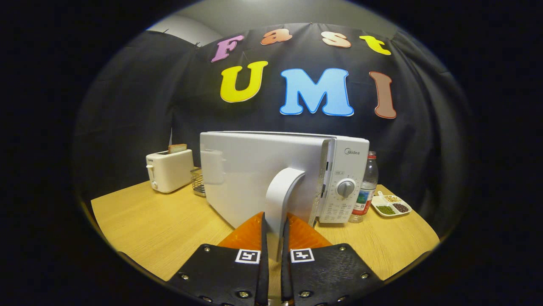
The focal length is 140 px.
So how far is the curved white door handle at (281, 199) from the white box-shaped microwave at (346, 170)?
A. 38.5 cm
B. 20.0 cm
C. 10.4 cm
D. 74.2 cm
B
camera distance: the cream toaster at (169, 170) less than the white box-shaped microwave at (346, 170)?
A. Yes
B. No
B
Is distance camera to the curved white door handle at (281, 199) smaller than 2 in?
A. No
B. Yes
A
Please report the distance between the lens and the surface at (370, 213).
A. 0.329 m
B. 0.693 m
A
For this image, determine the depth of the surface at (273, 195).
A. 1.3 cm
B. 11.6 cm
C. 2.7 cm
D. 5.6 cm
B
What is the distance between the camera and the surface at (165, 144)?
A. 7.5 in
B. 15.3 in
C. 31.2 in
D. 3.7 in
C
